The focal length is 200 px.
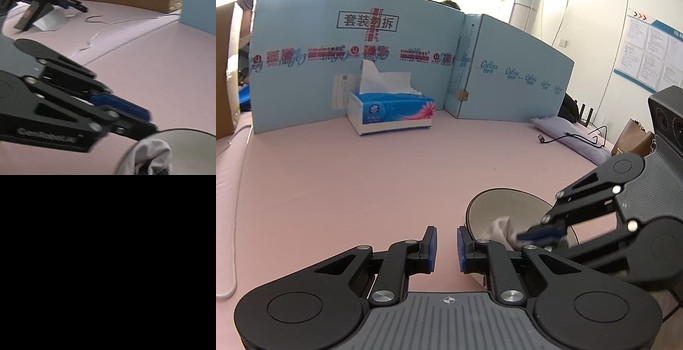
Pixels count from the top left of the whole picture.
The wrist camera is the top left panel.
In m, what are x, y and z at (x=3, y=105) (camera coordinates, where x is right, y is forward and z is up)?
(-0.055, 0.097, -0.007)

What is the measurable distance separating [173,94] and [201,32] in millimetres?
264

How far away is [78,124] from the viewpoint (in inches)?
4.49

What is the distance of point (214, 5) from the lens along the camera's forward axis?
1.342 ft

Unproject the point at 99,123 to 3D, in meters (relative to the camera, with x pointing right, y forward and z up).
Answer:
(-0.006, 0.134, -0.024)

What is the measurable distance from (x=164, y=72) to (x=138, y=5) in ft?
1.233

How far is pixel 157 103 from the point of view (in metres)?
0.264

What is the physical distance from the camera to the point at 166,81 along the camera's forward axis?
300 mm

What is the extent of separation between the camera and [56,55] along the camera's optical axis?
194mm

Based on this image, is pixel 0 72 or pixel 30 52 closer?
pixel 0 72

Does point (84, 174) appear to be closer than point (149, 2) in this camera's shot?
Yes

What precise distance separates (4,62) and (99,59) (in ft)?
0.781

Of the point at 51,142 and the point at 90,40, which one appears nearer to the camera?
the point at 51,142

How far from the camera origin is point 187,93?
0.910ft

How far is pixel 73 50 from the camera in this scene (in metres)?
0.405

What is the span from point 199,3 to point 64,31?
33.3 cm

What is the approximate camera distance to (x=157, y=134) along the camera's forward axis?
0.530 ft
